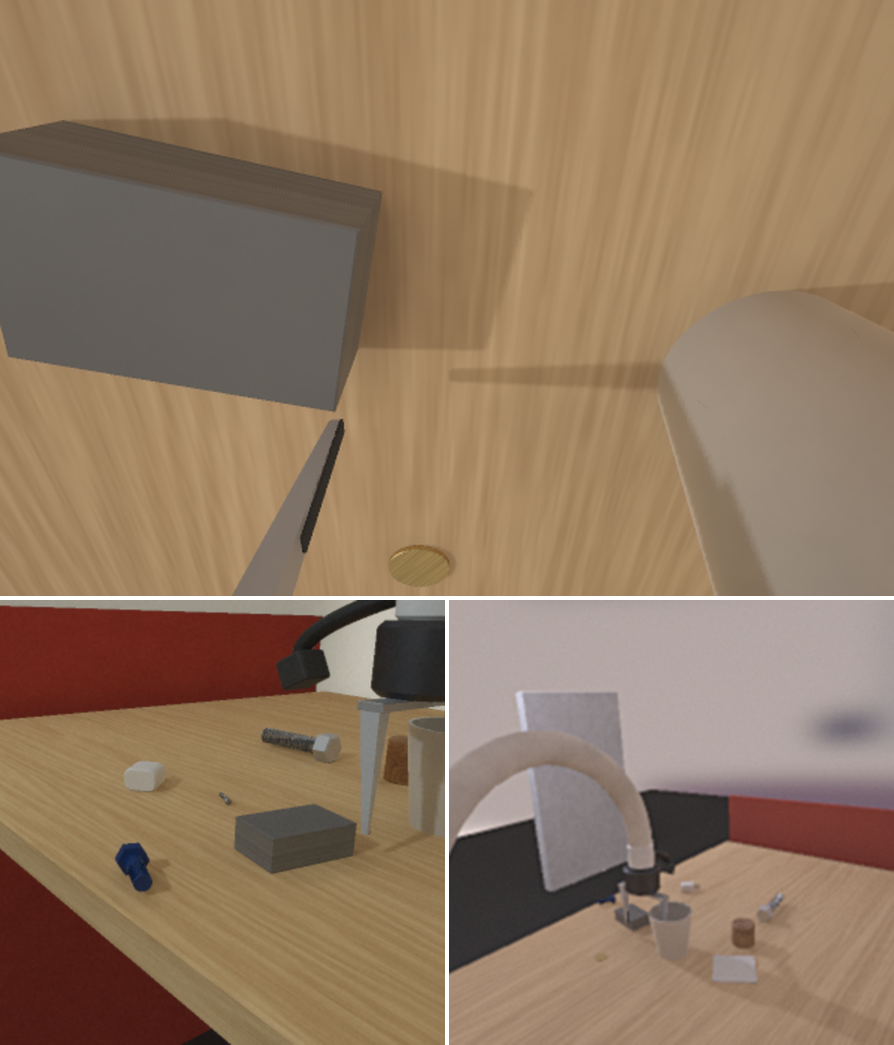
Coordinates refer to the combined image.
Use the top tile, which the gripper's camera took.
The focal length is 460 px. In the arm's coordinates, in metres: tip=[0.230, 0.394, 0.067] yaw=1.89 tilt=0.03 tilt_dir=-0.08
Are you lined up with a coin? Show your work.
Coin: pixel (418, 567)
Going straight down, the gripper lands at: (523, 377)
Offset right in the picture: about -0.032 m
Offset up in the picture: about -0.091 m
Picture right, in the arm's axes = (cos(yaw), sin(yaw)) = (cos(1.89), sin(1.89)) = (-0.314, 0.949)
Picture up, in the arm's axes = (-sin(yaw), cos(yaw)) = (-0.949, -0.314)
Move = offset right * picture right + offset up * picture up = -0.032 * (-0.314, 0.949) + (-0.091) * (-0.949, -0.314) = (0.096, -0.002) m
Goal = tip + move = (0.230, 0.394) + (0.096, -0.002) = (0.326, 0.392) m
Distance to move = sqrt(0.096^2 + (-0.002)^2) = 0.096 m
Lined up (within 0.02 m)? 0.096 >= 0.02, so no
